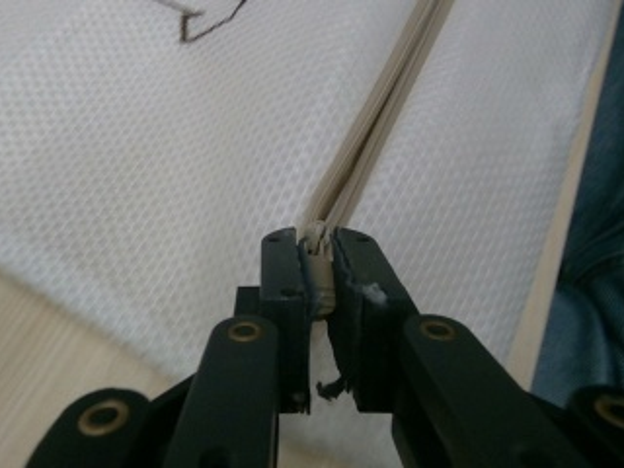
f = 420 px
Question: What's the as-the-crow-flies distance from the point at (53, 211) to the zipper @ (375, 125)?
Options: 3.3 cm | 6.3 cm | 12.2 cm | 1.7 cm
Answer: 12.2 cm

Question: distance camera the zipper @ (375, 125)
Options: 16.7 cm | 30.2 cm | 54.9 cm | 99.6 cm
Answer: 16.7 cm

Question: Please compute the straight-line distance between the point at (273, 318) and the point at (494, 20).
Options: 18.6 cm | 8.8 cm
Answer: 18.6 cm

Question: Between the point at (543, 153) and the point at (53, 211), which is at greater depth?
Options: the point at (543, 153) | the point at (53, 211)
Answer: the point at (543, 153)

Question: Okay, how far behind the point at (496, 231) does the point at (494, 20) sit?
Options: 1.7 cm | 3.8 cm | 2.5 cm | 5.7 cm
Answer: 3.8 cm

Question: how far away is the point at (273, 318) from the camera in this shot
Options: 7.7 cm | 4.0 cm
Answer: 7.7 cm

